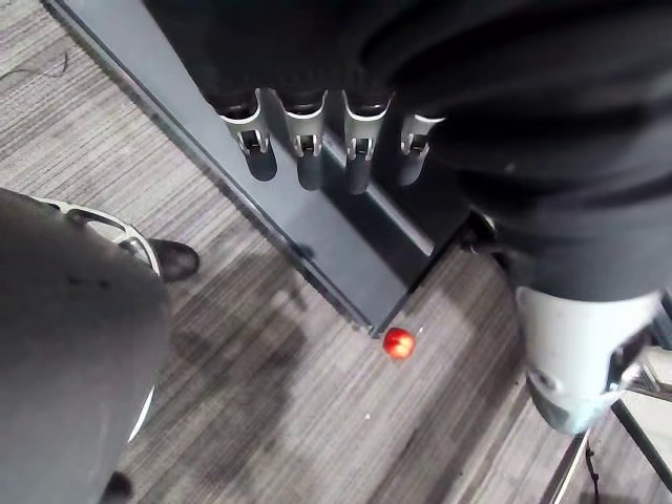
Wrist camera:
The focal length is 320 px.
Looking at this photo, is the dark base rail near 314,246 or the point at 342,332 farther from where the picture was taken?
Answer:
The point at 342,332
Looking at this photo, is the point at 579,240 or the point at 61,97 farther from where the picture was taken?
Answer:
The point at 61,97
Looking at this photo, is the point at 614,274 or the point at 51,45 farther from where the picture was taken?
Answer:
The point at 51,45
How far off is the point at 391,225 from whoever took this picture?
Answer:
54 centimetres
